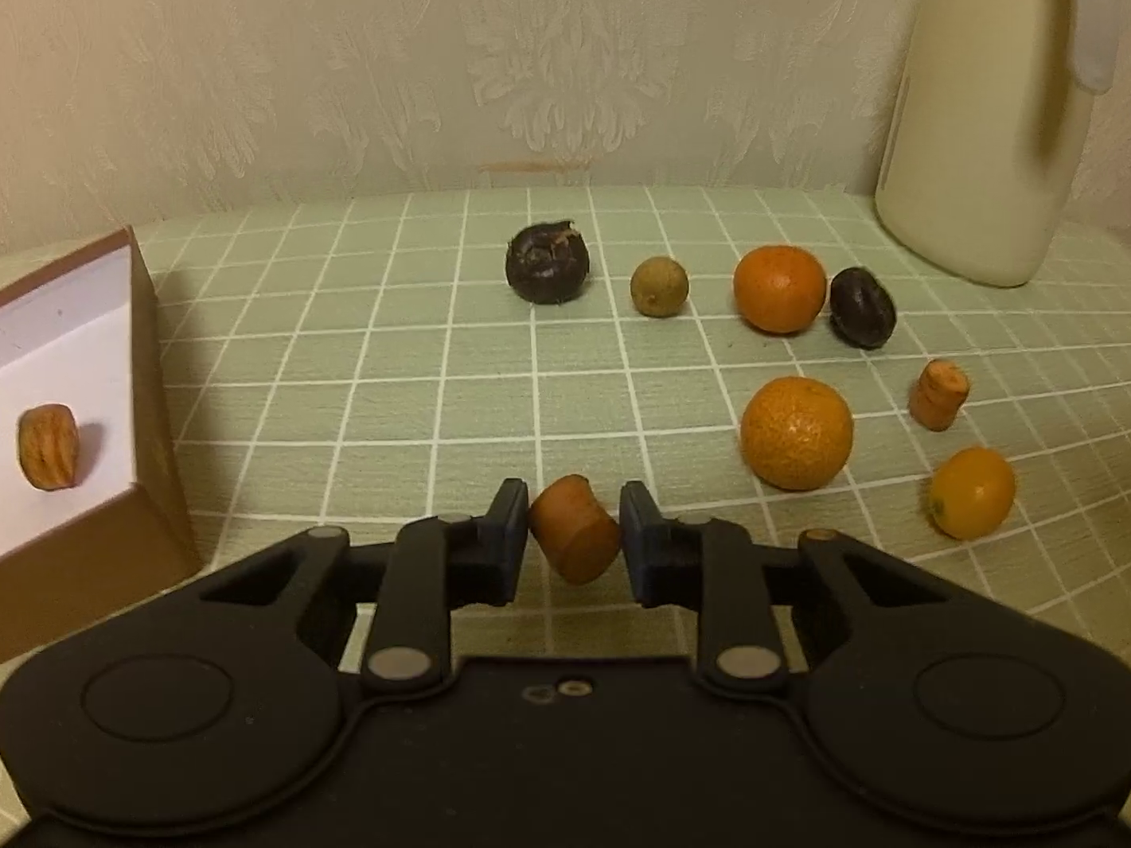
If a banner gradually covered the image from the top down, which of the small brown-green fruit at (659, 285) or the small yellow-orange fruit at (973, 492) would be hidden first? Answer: The small brown-green fruit.
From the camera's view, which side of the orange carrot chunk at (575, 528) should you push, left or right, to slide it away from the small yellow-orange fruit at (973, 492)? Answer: Right.
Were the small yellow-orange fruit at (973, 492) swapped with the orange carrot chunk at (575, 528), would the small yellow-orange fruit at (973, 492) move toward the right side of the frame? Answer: No.
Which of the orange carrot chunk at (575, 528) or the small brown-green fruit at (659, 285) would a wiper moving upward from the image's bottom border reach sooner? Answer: The orange carrot chunk.
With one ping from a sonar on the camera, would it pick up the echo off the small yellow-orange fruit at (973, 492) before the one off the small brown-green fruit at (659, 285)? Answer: Yes.
